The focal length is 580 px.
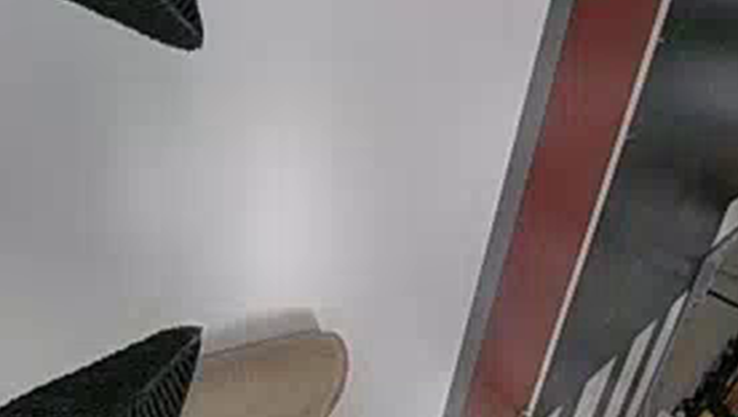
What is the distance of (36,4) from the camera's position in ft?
0.79

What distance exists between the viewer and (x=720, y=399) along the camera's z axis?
9.46 meters

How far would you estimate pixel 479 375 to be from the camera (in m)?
2.85

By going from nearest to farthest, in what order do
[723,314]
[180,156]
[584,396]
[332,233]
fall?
1. [180,156]
2. [332,233]
3. [584,396]
4. [723,314]

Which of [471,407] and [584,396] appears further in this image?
[584,396]

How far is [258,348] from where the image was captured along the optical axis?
0.40 metres

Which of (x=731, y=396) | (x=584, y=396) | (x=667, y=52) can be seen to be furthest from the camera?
(x=731, y=396)

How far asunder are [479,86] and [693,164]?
168.81 inches

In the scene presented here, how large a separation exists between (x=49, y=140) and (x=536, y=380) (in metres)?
3.61

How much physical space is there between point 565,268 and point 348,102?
293.8 cm

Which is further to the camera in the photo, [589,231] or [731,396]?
[731,396]

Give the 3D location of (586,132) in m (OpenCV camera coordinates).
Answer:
(1.005, -0.350, 2.568)

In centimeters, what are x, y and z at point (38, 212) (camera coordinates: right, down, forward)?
(-14.8, 0.2, 27.6)

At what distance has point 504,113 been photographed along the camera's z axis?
1.661 ft

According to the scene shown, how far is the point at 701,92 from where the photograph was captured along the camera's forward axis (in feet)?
11.61

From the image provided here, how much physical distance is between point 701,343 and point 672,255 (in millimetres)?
3733

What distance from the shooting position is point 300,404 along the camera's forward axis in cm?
42.2

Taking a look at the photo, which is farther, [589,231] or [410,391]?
[589,231]

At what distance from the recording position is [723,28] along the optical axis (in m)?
3.35

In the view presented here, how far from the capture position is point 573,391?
413.6 cm

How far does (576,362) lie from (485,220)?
12.217 ft

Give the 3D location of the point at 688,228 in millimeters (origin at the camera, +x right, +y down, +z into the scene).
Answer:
(2785, 180, 4787)

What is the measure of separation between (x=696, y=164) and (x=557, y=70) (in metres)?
2.65
